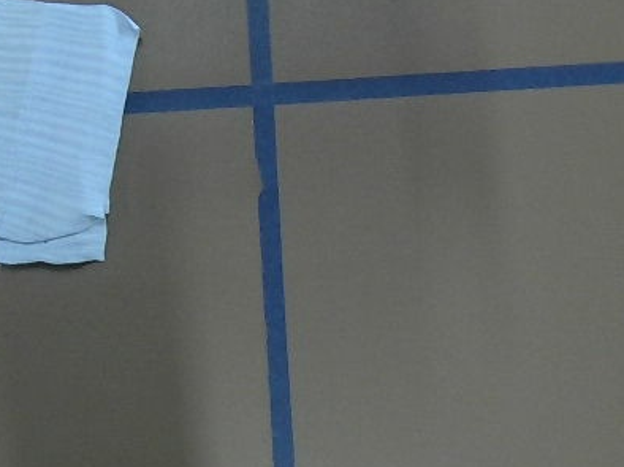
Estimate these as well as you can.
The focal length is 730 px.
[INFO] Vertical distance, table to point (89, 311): 0.0 cm
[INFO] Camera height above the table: 34.1 cm
